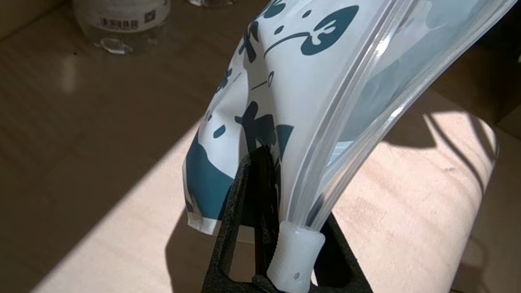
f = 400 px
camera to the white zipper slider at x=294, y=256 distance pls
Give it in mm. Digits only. 86
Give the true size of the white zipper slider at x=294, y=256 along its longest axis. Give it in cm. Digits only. 1.4
